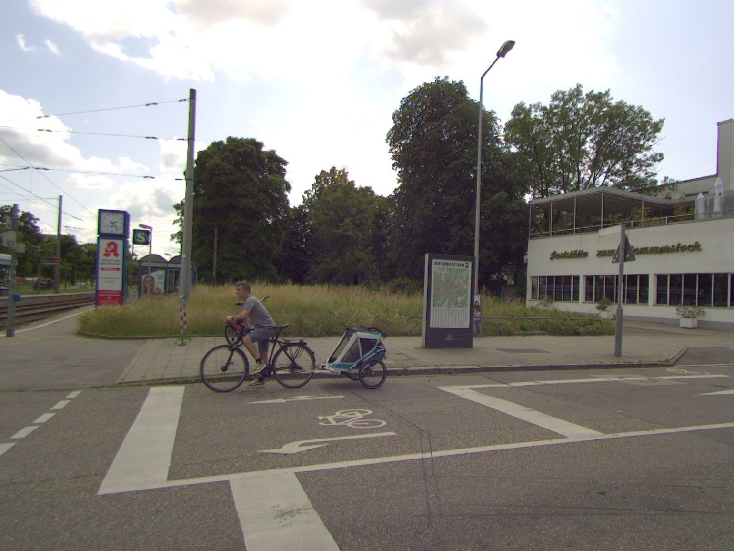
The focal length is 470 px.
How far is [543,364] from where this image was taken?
10003 mm

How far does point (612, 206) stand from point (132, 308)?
3094 cm

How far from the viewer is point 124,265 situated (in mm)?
16512

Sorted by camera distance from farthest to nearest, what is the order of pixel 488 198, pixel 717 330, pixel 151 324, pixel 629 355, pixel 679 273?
pixel 488 198
pixel 679 273
pixel 717 330
pixel 151 324
pixel 629 355

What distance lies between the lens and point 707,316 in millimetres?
20826

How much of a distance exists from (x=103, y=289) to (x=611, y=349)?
1562cm

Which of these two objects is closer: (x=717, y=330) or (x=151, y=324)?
(x=151, y=324)

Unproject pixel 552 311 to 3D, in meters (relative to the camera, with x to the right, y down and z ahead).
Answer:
(6.78, 1.28, 16.91)

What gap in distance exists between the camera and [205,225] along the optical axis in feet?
184

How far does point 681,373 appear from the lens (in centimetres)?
936

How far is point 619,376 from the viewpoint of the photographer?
873 centimetres

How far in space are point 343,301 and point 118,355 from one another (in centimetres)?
893

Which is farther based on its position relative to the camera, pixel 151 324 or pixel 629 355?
pixel 151 324

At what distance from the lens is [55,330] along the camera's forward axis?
12.8m

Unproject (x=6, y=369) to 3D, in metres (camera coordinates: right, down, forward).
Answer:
(-6.02, 1.50, 8.01)

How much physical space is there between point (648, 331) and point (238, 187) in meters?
47.2

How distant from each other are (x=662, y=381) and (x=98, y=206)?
16.5 metres

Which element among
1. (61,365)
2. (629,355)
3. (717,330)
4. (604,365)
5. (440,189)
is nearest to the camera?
(61,365)

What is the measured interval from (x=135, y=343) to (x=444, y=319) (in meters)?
7.29

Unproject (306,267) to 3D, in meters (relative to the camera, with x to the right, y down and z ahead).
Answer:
(-8.39, -1.07, 66.02)

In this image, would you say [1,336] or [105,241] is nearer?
[1,336]

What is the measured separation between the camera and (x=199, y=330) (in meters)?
12.7

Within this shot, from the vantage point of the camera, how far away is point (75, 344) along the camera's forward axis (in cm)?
1022
